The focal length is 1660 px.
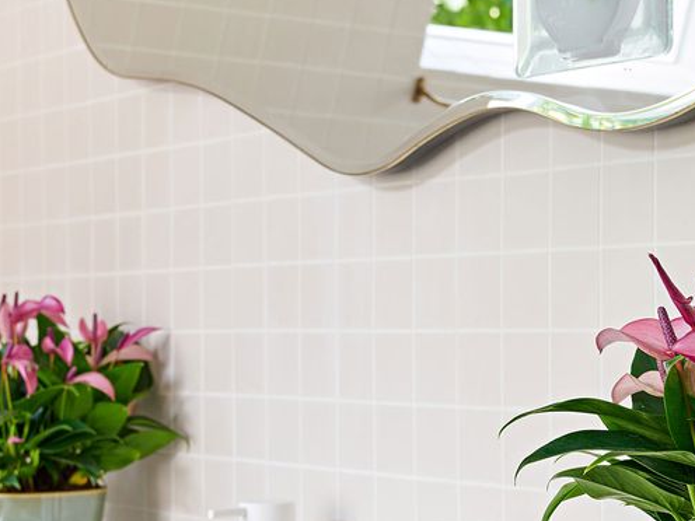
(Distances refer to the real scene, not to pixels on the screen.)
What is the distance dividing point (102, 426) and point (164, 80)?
36 centimetres

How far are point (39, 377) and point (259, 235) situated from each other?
0.86ft

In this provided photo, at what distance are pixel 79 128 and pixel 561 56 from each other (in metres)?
0.84

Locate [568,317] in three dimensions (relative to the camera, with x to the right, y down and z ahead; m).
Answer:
(0.17, 0.04, 1.28)

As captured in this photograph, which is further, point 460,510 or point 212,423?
point 212,423

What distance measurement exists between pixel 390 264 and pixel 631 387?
0.53 meters

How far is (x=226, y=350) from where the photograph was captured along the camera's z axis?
5.54ft

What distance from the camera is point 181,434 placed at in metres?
1.74

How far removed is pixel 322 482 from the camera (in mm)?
1556

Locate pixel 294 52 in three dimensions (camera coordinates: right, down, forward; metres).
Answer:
(-0.05, -0.19, 1.55)

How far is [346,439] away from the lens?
153 cm

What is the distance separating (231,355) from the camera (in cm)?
168

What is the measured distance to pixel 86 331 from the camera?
5.84 ft

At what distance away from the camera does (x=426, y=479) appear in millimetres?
1429

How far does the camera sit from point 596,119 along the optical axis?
122 cm

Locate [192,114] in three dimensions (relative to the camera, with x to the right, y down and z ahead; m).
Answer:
(-0.16, -0.15, 1.74)

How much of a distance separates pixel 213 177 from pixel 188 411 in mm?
247

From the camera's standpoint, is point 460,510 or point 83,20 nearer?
point 460,510

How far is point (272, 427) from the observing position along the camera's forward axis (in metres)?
1.62

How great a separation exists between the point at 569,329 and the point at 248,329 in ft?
1.52
